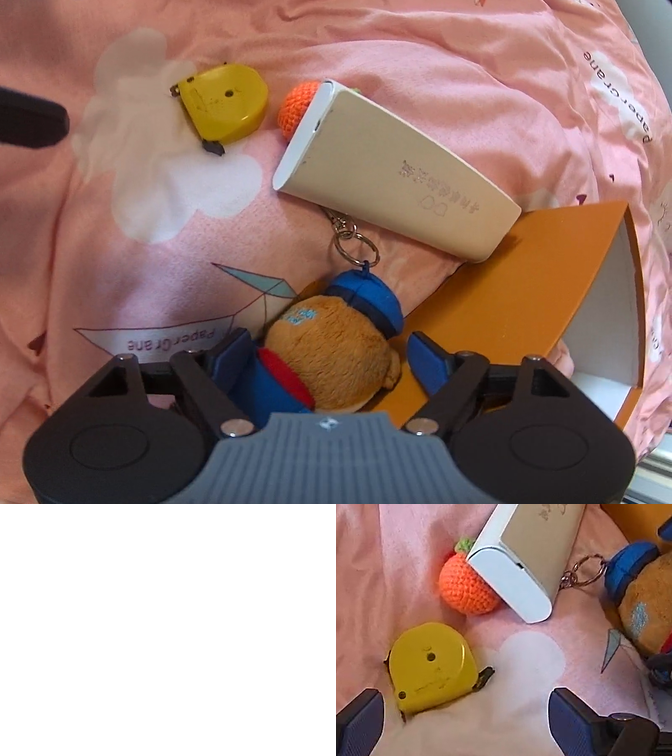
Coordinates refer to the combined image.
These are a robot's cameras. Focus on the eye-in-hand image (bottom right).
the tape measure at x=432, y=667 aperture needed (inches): 2.0
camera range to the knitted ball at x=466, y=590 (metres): 0.262
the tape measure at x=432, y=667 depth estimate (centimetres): 25.8
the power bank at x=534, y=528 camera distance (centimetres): 25.2
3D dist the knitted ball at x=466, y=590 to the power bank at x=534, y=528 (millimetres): 54
